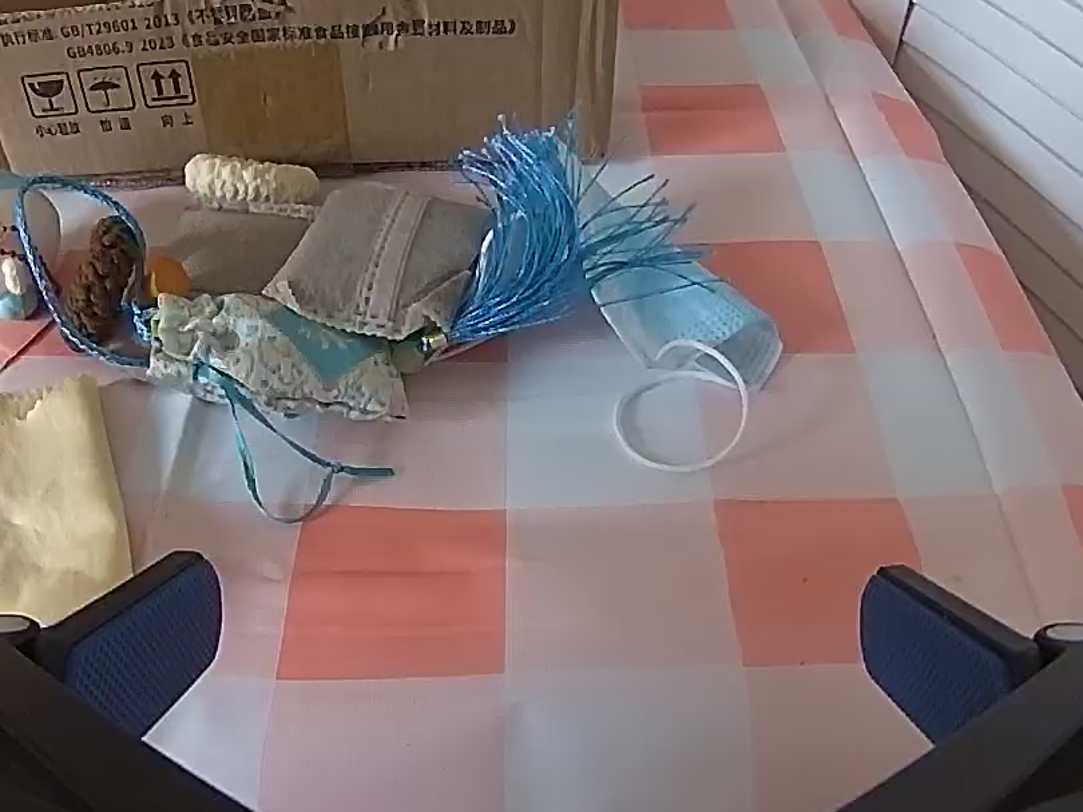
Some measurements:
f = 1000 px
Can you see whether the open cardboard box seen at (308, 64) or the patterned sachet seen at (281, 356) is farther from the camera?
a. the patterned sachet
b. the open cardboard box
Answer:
b
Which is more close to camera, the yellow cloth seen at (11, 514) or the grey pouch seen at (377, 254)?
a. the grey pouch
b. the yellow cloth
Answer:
b
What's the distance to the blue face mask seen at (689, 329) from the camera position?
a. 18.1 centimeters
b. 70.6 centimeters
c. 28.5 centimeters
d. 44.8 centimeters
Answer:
c
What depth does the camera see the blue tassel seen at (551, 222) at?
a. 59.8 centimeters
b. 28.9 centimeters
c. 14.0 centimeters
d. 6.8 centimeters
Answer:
b
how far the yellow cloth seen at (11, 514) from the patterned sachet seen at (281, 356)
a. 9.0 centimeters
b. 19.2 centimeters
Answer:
a
